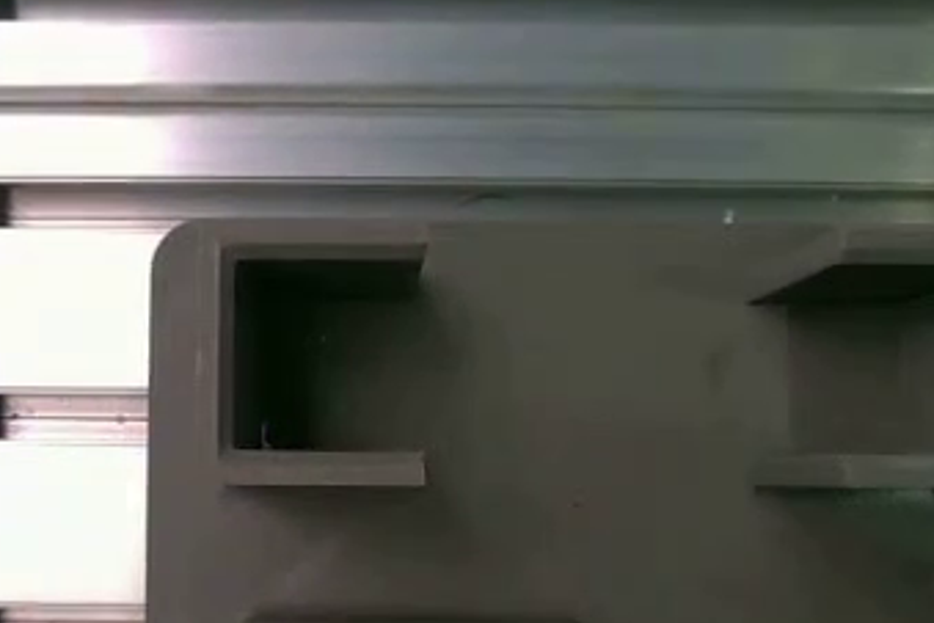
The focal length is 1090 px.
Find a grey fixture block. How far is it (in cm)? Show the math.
Position in the image: (927, 348)
Edges: (911, 230), (911, 486)
Span in pixels = 486 - 230 = 256 px
Real span: about 3.9 cm
Depth = focal length * real span / span in pixels = 1090 * 3.9 / 256 = 16.6 cm
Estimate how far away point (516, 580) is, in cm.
19.5
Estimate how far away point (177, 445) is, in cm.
19.7
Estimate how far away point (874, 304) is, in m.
0.191
